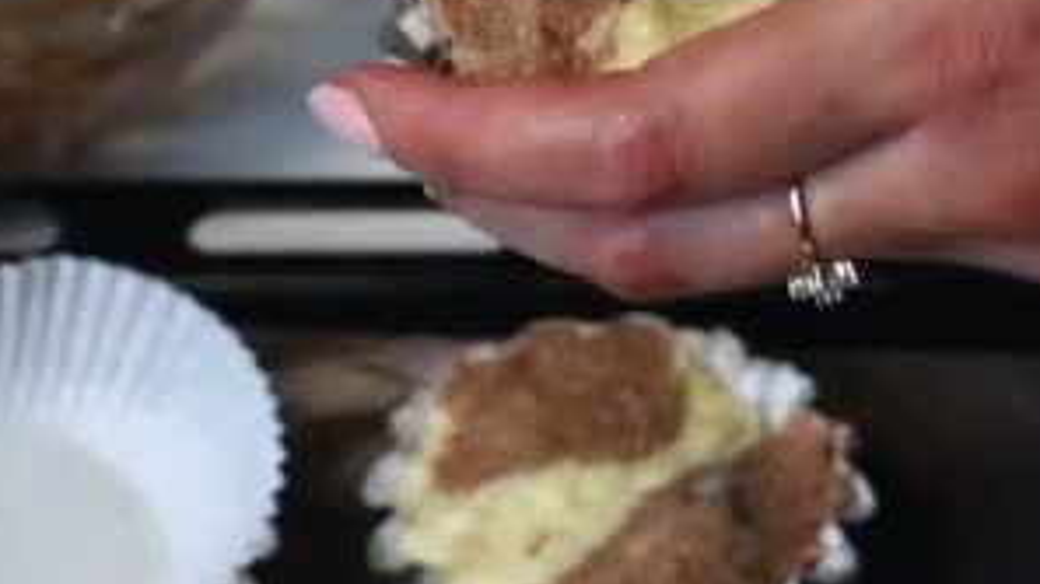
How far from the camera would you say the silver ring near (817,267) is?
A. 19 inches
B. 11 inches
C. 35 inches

A

